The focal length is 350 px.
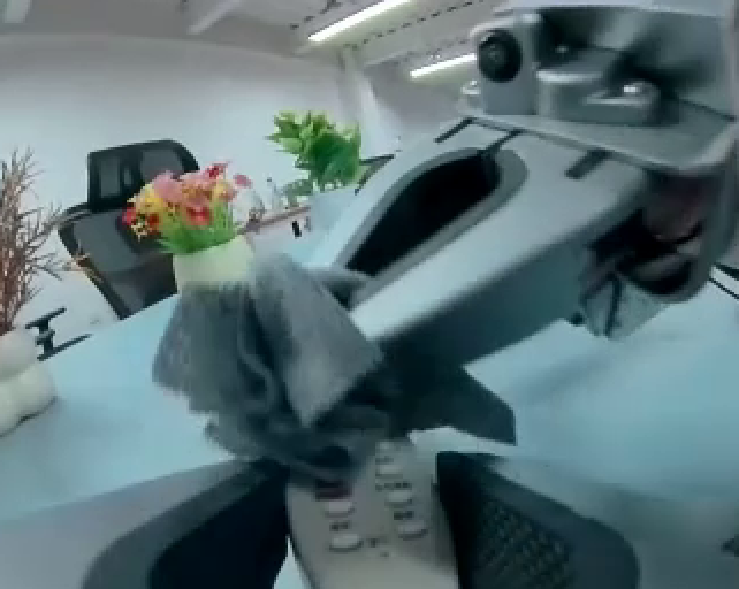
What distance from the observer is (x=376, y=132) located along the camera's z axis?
16.978ft

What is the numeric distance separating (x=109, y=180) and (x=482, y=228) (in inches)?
41.59

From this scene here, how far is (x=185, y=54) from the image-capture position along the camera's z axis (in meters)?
2.90

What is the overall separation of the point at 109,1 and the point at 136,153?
3114mm

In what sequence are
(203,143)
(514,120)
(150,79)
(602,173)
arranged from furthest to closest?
1. (203,143)
2. (150,79)
3. (514,120)
4. (602,173)

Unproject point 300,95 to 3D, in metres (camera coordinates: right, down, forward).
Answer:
(-0.940, -2.719, 4.295)

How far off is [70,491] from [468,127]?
0.978 ft

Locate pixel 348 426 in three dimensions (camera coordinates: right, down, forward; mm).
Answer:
(-7, 43, 109)

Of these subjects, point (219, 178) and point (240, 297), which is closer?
point (240, 297)

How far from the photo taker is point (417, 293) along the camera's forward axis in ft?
0.33

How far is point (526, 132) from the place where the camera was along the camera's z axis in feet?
0.37

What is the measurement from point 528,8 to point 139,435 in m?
0.32

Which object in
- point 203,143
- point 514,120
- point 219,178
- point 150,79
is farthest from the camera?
point 203,143

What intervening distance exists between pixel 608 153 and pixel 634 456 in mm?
122

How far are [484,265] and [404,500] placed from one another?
0.07 meters

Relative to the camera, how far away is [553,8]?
0.10 meters

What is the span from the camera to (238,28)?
3.41 metres

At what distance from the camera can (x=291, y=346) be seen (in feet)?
0.32

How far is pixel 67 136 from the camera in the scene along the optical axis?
6.910ft

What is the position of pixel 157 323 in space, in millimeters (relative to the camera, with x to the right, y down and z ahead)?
(-291, 42, 437)

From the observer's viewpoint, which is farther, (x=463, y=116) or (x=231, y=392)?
(x=463, y=116)

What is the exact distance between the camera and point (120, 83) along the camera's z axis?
240.6 centimetres

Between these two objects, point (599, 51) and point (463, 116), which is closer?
point (599, 51)
